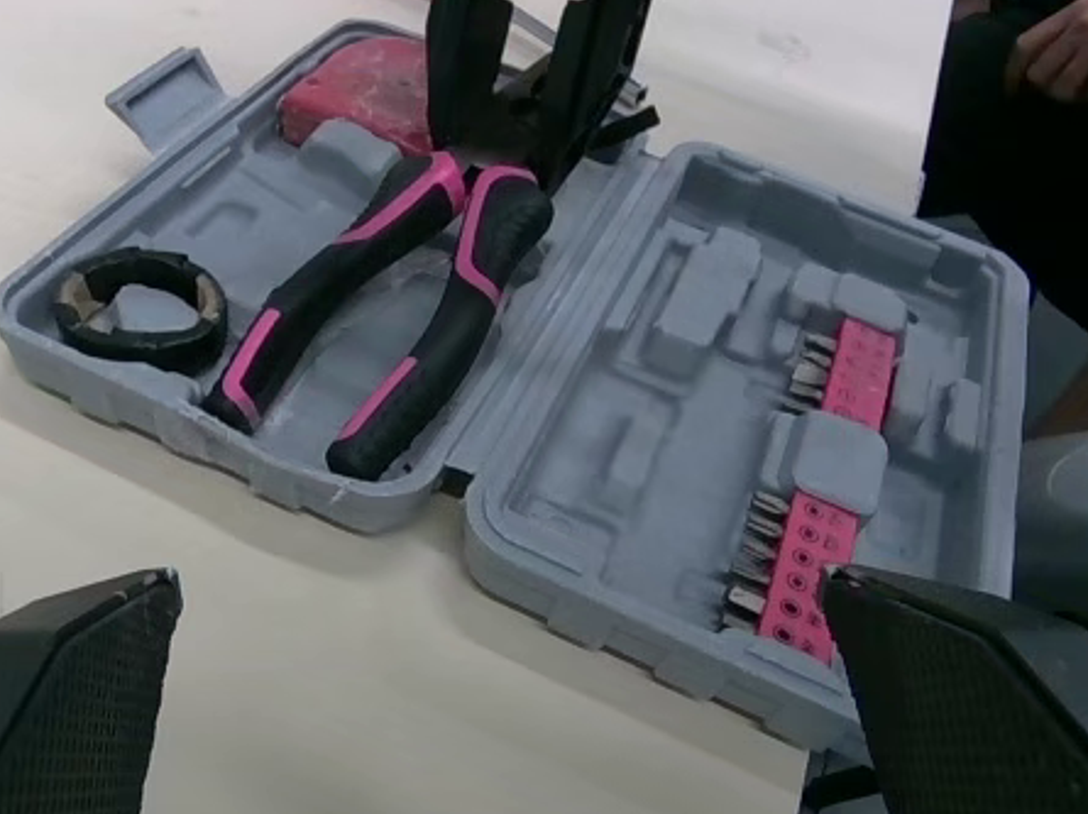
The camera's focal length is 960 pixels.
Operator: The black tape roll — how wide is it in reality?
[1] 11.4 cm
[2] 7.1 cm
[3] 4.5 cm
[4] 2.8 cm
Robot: [3]
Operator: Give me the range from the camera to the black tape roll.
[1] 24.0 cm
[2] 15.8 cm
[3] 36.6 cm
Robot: [1]
